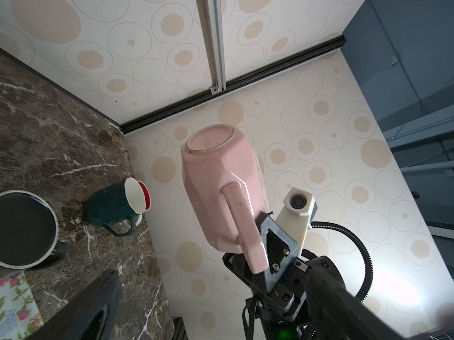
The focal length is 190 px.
If the robot picked up the handle seen at (252, 247), it would carry it to the mug seen at (118, 202) by moving it to the left in the frame.
the depth move for the handle seen at (252, 247) to reach the mug seen at (118, 202), relative to the camera, is farther
